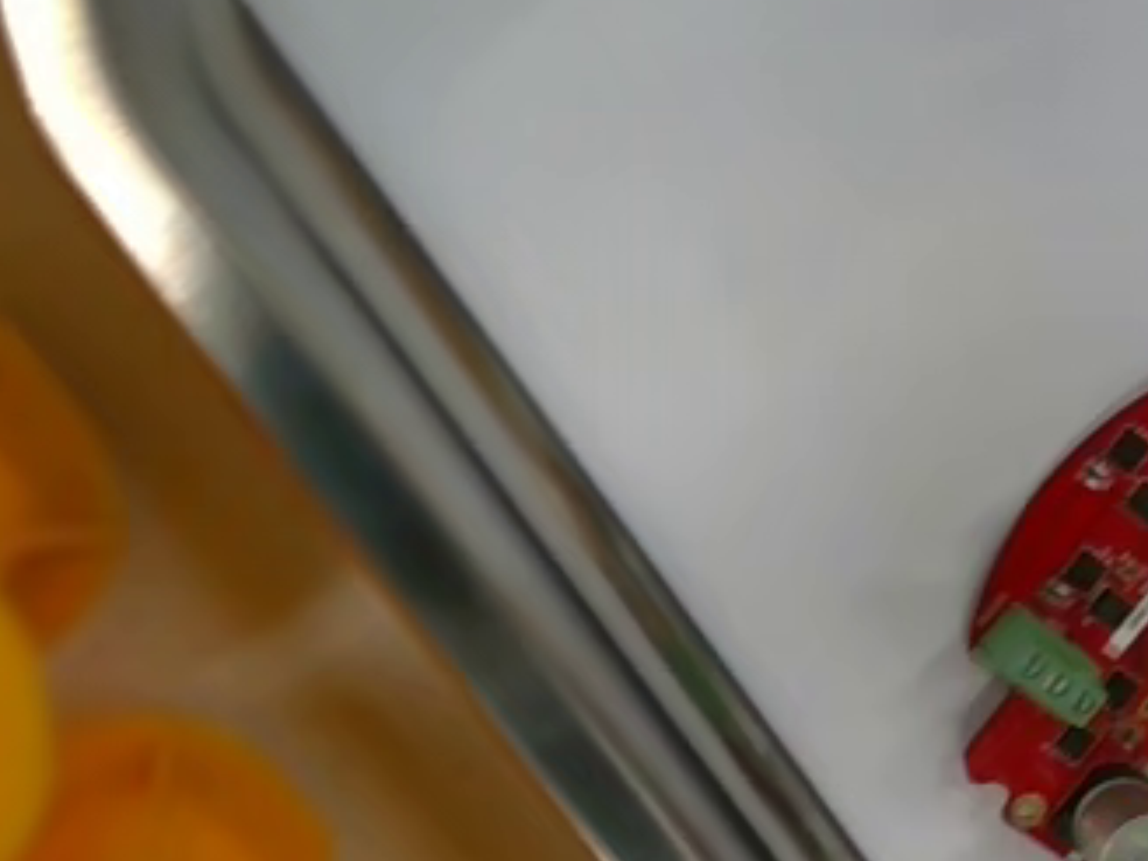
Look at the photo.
Q: Guess the length of the green terminal block at (1023, 652). Don't use digits.
A: Two centimetres.
Q: I'm about to grab the green terminal block at (1023, 652). How wide is it? Don't use digits.
A: One centimetre.
